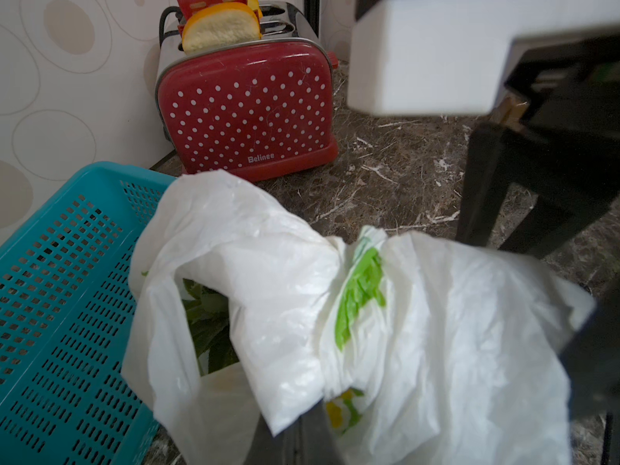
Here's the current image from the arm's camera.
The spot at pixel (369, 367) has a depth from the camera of 7.5 cm.
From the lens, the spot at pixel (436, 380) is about 7.5 cm away.
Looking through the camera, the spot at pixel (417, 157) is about 49.7 cm away.
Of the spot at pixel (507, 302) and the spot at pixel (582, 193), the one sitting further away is the spot at pixel (582, 193).
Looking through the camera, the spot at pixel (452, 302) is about 8.2 cm away.
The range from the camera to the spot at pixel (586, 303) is 8.2 cm.
